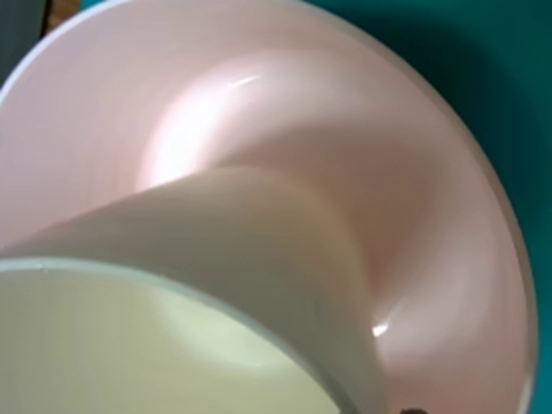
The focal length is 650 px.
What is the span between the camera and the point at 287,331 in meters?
0.078

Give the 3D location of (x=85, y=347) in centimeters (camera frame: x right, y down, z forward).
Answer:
(-3.6, 2.7, 13.3)

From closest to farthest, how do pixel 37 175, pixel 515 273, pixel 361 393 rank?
pixel 361 393
pixel 515 273
pixel 37 175

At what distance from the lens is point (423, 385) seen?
0.505 feet

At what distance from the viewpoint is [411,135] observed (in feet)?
0.489

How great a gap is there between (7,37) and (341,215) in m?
0.103

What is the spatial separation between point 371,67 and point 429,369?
7.3cm

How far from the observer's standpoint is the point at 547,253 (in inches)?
5.80

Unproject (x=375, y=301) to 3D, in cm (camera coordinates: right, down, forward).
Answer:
(2.6, 2.4, 16.5)

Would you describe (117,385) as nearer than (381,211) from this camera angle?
Yes

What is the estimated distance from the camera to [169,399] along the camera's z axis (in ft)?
0.468

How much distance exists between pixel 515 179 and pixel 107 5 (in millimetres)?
95

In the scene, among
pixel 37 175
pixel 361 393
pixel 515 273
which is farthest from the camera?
pixel 37 175

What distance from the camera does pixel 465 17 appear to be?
143 mm

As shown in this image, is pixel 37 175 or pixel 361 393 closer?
pixel 361 393

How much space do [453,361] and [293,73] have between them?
0.077 metres

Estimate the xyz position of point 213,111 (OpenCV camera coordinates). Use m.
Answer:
(-0.014, -0.023, 0.162)

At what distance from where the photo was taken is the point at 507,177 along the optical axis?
147 millimetres

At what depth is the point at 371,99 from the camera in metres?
0.149

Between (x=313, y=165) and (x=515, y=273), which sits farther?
(x=313, y=165)

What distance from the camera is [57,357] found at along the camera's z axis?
0.418 ft

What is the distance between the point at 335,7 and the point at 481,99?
0.136 ft
